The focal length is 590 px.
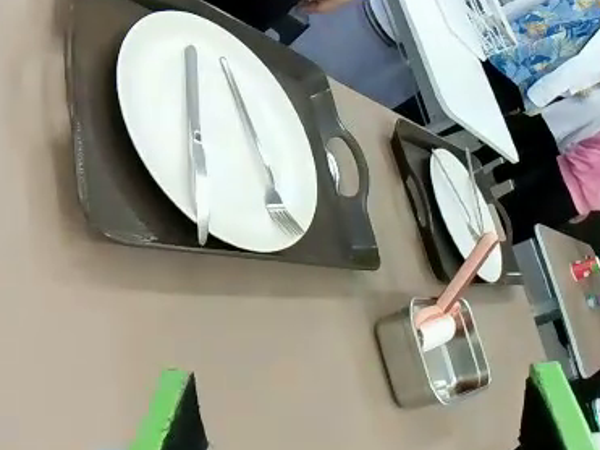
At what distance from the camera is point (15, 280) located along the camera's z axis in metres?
0.346

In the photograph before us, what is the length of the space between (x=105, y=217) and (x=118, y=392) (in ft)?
0.420

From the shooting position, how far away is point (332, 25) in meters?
2.816

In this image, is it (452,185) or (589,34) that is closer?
(452,185)

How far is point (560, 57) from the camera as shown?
6.570 ft

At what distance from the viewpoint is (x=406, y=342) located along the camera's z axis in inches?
24.28

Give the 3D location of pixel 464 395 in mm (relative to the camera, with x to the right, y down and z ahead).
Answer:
(194, 205, 662)

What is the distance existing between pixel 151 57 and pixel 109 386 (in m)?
0.291

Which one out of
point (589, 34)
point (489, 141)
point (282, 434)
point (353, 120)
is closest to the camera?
point (282, 434)

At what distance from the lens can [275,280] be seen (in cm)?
55.4

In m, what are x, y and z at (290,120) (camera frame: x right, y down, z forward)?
(-0.012, -0.116, 0.647)

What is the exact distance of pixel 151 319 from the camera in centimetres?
42.4

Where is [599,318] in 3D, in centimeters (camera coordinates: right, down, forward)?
(133.4, 42.5, 237.6)

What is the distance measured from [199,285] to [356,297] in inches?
9.14

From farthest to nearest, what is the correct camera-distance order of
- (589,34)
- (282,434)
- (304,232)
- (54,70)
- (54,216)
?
(589,34) > (304,232) > (282,434) > (54,70) > (54,216)

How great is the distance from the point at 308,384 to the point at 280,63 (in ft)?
1.257

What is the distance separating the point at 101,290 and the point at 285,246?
19.6 cm

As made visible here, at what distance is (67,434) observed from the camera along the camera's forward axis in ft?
1.090

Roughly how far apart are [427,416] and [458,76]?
1.085 metres

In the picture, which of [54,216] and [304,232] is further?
[304,232]

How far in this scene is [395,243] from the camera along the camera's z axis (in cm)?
78.5

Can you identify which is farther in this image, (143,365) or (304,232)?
(304,232)

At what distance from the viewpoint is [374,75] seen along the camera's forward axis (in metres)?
3.001
